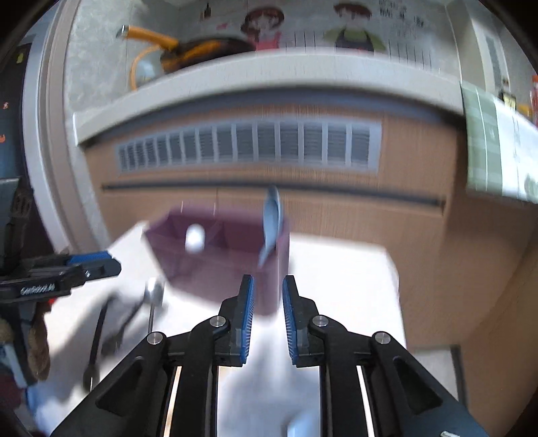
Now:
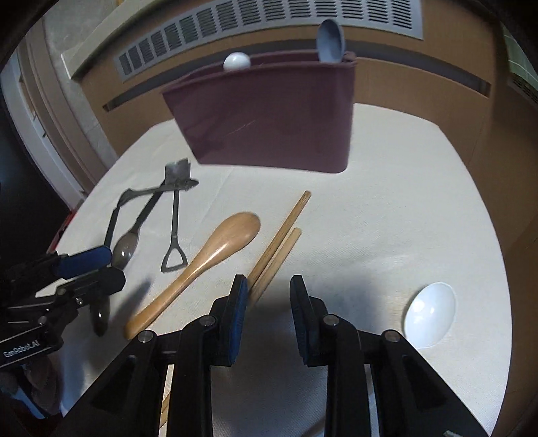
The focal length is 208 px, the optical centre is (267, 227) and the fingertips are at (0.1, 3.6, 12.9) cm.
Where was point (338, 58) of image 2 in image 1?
[276, 230]
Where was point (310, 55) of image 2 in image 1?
[256, 227]
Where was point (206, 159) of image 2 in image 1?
[177, 282]
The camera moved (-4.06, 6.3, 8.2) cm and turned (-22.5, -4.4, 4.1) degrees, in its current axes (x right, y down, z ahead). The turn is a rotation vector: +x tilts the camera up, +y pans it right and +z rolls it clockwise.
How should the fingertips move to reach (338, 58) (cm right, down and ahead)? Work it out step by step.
In image 1: (276, 230)
Lens distortion: too large to triangulate
Estimated depth ≈ 13.5 cm
Right of the camera ≈ 6.5 cm
Down from the camera ≈ -15.6 cm
Offset = (right, down, depth) − fingertips = (6.5, -15.6, 13.5) − (0.1, 3.6, 12.9) = (6.4, -19.2, 0.6) cm
Would the fingertips close on that exact spot? no
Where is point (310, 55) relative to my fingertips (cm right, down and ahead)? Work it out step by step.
In image 1: (256, 227)
Lens distortion: too large to triangulate
Estimated depth ≈ 15.0 cm
Right of the camera ≈ 4.3 cm
Down from the camera ≈ -17.2 cm
Offset = (right, down, depth) − fingertips = (4.3, -17.2, 15.0) − (0.1, 3.6, 12.9) = (4.2, -20.8, 2.1) cm
Would the fingertips close on that exact spot? no
